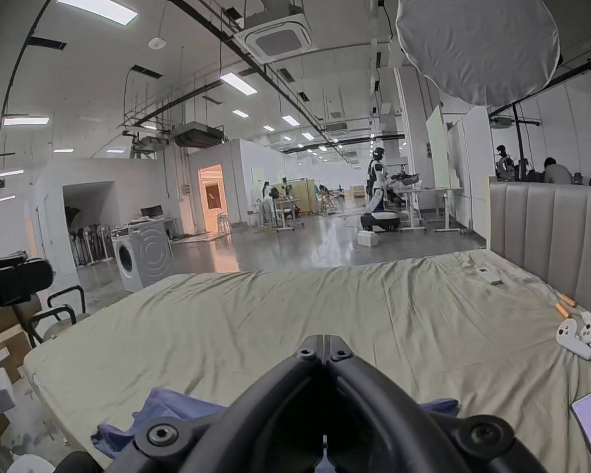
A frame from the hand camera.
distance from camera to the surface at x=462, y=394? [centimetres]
29.2 cm.
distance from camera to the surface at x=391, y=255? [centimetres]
270.3 cm.
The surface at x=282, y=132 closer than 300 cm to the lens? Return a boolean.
False
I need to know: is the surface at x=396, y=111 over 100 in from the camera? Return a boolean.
True
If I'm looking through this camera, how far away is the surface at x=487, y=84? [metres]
0.739 m.
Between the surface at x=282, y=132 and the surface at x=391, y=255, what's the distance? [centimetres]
663.3 cm.
